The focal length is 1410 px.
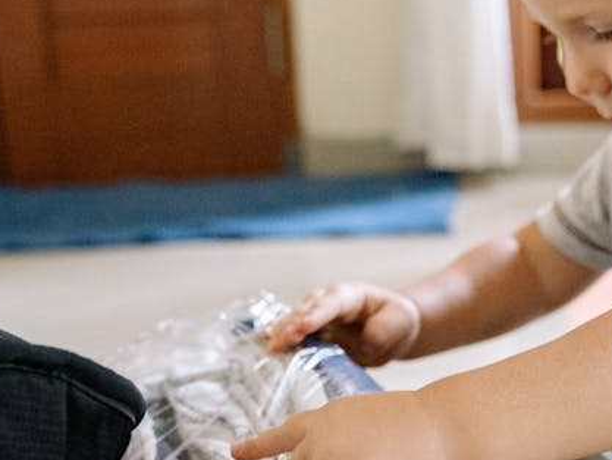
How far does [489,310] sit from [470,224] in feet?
3.85

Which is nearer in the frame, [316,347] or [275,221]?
[316,347]

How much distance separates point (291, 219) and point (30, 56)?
80 cm

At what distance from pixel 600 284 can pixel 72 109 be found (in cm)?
142

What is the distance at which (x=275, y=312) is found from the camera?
35.4 inches

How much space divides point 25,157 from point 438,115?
2.70 ft

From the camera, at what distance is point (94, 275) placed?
1911mm

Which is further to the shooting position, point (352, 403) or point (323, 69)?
point (323, 69)

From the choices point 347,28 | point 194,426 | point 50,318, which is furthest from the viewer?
point 347,28

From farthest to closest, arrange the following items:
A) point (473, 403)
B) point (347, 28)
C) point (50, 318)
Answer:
point (347, 28) > point (50, 318) > point (473, 403)

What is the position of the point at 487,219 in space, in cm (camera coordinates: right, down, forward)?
(28, -2, 217)

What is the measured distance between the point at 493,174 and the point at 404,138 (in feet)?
0.58

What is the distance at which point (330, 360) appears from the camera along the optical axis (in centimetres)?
79

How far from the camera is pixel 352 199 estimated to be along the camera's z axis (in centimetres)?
238

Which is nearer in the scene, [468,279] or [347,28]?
[468,279]

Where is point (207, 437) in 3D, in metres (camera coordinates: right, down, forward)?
(-0.05, 0.11, 0.73)

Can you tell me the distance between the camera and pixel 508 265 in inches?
39.3

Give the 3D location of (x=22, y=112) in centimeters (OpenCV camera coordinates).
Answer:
(-53, -22, 277)

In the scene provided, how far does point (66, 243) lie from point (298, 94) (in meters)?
0.74

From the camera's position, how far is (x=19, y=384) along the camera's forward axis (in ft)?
1.89

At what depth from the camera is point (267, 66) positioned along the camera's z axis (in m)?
2.73

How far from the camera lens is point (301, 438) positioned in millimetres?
628

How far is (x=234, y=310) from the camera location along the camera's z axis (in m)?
0.92
